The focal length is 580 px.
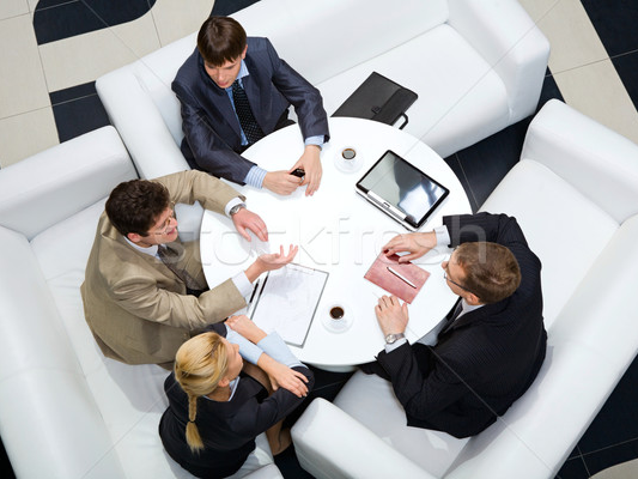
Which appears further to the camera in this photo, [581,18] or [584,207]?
[581,18]

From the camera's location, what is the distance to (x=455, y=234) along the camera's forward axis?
7.30ft

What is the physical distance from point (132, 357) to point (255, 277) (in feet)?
1.96

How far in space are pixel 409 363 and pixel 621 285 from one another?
0.82m

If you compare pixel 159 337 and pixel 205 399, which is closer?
pixel 205 399

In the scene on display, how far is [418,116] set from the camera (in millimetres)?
2869

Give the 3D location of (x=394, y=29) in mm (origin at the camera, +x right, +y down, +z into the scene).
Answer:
(387, -1077, 2982)

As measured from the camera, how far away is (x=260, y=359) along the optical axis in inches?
82.1

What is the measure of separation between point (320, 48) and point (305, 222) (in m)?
1.03

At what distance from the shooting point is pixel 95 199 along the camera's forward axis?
2.70 metres

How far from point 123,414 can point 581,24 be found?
11.1 ft

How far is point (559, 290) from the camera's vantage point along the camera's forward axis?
241 centimetres

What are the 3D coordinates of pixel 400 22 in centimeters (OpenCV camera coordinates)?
(42, -111, 297)

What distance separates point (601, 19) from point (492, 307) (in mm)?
2583

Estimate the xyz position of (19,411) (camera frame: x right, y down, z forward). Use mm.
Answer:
(-1032, 592, 2007)

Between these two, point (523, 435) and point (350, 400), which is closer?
point (523, 435)

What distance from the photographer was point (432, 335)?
91.8 inches

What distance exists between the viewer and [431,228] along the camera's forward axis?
2.30m

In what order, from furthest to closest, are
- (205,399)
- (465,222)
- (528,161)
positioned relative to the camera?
(528,161) → (465,222) → (205,399)

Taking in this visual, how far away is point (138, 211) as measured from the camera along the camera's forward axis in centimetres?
193

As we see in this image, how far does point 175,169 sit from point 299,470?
147 centimetres

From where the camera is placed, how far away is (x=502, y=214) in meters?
2.29

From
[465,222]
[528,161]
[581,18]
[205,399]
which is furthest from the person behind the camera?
[581,18]
